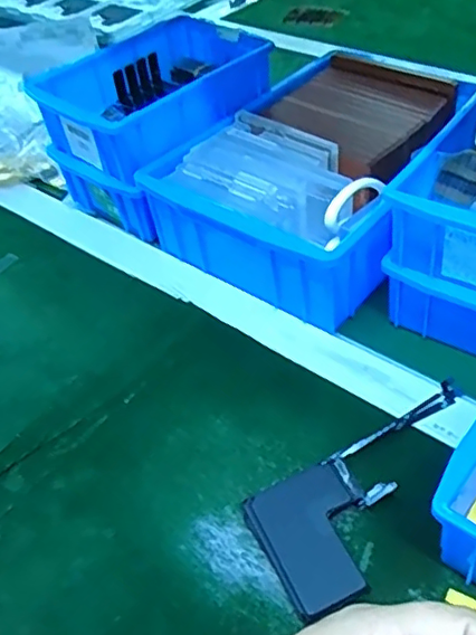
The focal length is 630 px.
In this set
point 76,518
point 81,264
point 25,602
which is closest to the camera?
point 25,602

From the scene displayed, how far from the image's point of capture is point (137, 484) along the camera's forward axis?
40.7 cm

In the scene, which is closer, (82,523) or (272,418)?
(82,523)

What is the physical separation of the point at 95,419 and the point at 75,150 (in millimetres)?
269

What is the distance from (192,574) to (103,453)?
108mm

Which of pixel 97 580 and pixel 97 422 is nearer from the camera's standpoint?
pixel 97 580

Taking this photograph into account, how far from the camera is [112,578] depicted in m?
0.364

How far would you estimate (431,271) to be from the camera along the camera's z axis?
0.420m

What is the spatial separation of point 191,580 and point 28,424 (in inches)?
6.62

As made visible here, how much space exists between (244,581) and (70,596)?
9.8cm

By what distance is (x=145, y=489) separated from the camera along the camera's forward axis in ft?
1.323

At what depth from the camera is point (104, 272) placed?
1.854 ft

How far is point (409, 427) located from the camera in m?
0.409

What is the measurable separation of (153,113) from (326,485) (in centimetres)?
33.8

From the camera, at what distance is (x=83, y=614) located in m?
0.353

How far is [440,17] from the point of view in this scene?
92.6 cm

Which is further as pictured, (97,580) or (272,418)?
(272,418)

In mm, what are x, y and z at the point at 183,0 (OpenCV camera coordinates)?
(-92, -543, 1091)

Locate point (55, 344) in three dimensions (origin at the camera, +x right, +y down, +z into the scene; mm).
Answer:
(-145, 22, 510)

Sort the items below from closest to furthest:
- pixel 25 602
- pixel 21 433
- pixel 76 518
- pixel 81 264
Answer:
pixel 25 602
pixel 76 518
pixel 21 433
pixel 81 264

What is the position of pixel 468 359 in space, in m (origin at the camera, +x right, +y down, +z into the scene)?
(0.169, 0.031, 0.452)

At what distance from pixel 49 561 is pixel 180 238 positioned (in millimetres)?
280

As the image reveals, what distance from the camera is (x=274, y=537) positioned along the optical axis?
363 mm
